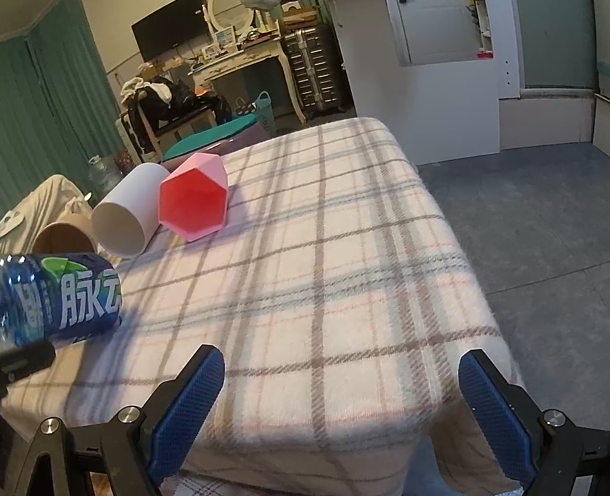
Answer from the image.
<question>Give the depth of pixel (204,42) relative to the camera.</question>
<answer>224.6 cm.</answer>
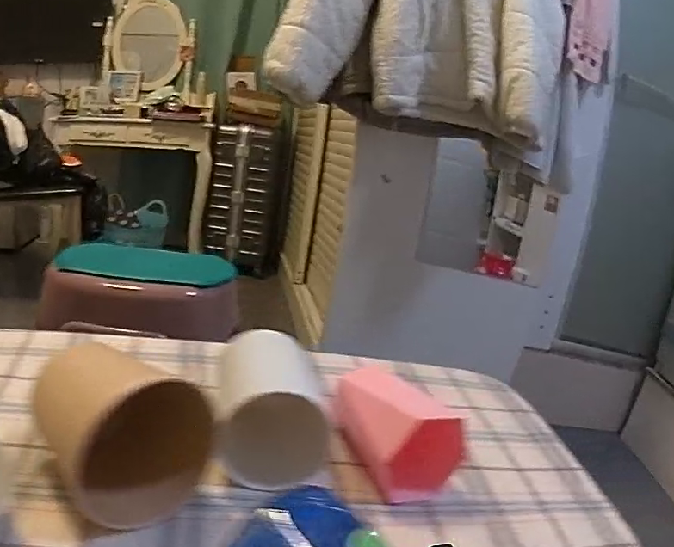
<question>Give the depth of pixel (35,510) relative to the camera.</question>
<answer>23.3 cm.</answer>
